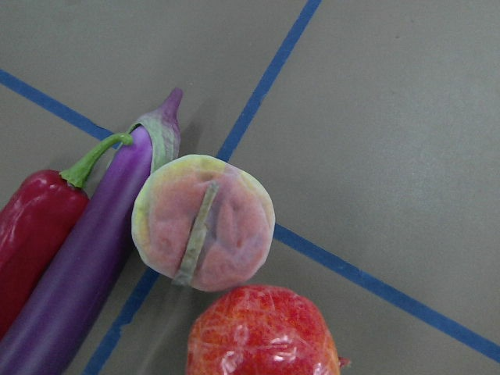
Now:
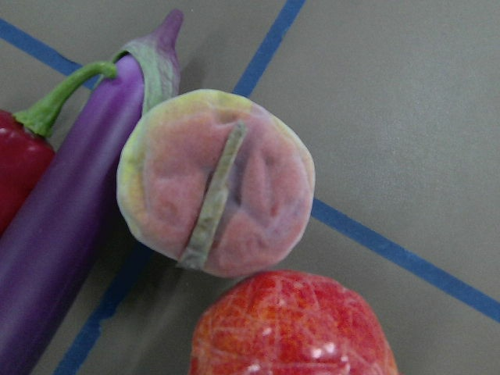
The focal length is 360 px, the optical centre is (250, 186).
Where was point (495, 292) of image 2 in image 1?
[436, 304]
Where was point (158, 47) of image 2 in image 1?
[163, 119]
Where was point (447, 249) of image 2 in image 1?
[395, 269]
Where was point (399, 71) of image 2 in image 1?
[356, 125]
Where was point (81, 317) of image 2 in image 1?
[107, 323]
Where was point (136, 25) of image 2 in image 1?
[149, 97]
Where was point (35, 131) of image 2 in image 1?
[75, 185]
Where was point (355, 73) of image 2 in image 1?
[319, 128]
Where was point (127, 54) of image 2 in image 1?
[140, 125]
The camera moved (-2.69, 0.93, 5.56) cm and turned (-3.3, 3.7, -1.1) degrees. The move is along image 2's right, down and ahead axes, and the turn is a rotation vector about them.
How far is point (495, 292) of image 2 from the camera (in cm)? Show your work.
Same point in image 1: (436, 304)
Lens distortion: small
With the camera's turn undone = (436, 304) rotated by (3.3, -3.7, 1.1) degrees = (403, 281)
Disparity in x = 403 − 495 = -92 px
Pixels from centre = 403 − 250 = 153 px
Depth = (focal length × move right − pixels from centre × move ahead) / disparity = (360 × (-2.69) − 153 × 5.56) / (-92) = (-968.4 − 850.68) / (-92) = -1819.08 / (-92) = 19.8 cm
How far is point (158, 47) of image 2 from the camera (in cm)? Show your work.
Same point in image 1: (163, 119)
Lens distortion: small
With the camera's turn undone = (163, 119) rotated by (3.3, -3.7, 1.1) degrees = (138, 94)
Disparity in y = 94 − 47 = 47 px
Pixels from centre = 94 − 186 = -92 px
Depth = (focal length × move down − pixels from centre × move ahead) / disparity = (360 × 0.93 − (-92) × 5.56) / 47 = (334.8 − (-511.52)) / 47 = 846.32 / 47 = 18.0 cm
